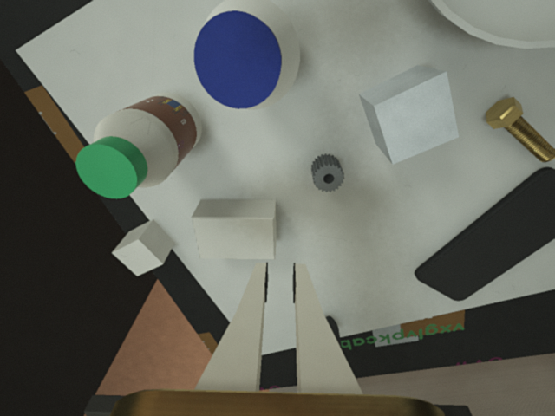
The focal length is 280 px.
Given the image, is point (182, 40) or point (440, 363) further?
point (440, 363)

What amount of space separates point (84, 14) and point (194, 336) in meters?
1.56

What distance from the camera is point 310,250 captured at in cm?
28.7

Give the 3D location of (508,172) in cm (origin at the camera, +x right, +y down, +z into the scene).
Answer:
(19.4, -3.0, 23.7)

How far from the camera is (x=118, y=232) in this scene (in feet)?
2.25

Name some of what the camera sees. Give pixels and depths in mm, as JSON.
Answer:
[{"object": "block", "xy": [235, 229], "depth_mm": 237}, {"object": "bolt", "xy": [519, 127], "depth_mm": 204}, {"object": "phone", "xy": [495, 239], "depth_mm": 263}, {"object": "gear", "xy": [327, 167], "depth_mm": 215}, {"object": "bottle", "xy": [247, 54], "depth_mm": 95}, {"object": "cube", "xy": [144, 248], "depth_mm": 250}]

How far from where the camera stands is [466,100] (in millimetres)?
209

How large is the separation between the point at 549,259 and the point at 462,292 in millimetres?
87

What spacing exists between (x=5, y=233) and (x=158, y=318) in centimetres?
110.9

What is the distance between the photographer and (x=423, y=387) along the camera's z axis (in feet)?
1.72

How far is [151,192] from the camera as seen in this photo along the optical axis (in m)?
0.26

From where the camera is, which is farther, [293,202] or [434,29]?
[293,202]

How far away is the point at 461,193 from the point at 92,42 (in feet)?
1.03

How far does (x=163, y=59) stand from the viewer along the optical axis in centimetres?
20.1

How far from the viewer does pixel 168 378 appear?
1711 millimetres

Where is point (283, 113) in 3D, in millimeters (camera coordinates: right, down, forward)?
(4, -73, 217)

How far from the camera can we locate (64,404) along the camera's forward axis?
0.47 m

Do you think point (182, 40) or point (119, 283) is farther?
point (119, 283)
